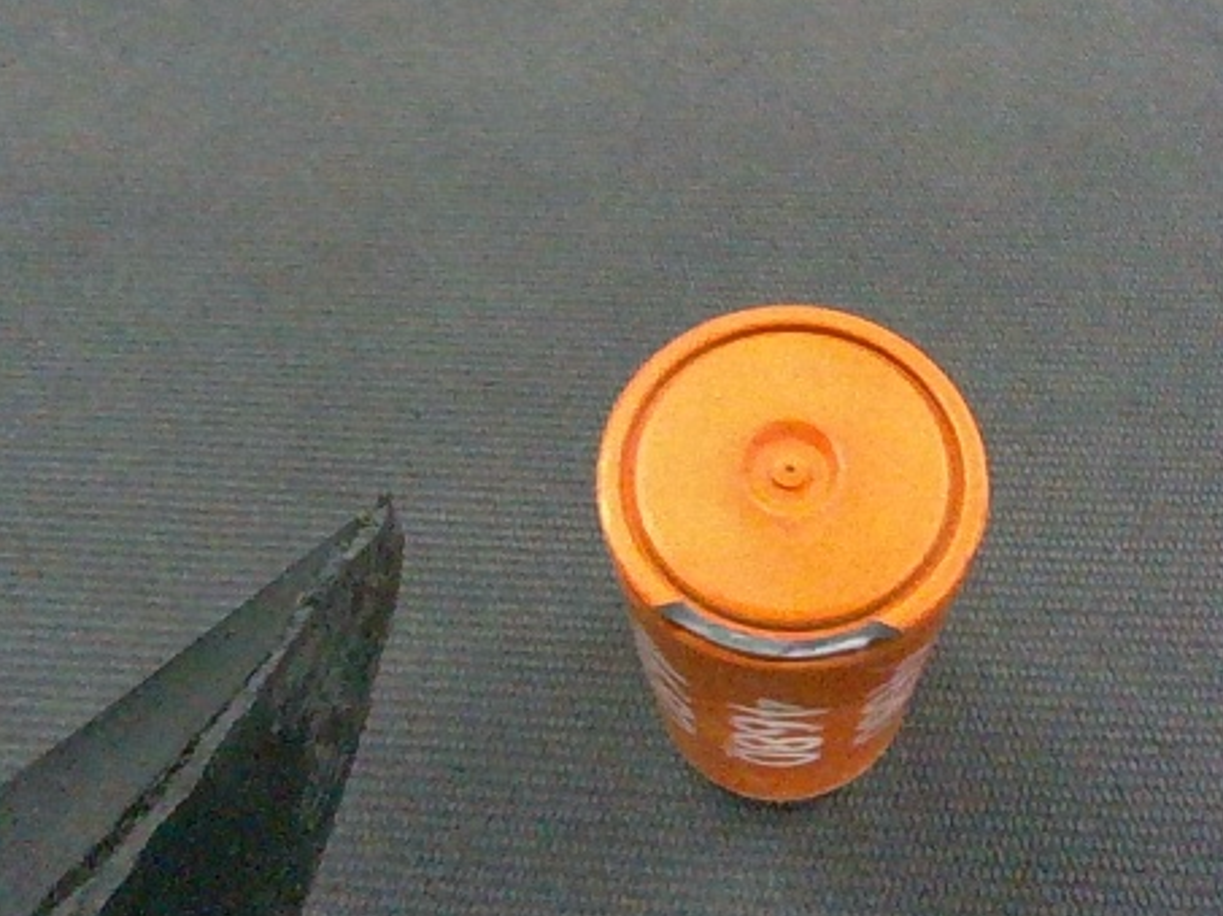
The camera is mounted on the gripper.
<question>Can I get the width of the orange cap (inches)? Number only.</question>
<answer>1.7</answer>
<question>Give me the depth of the orange cap. Use inches. Number only.</question>
<answer>4.8</answer>
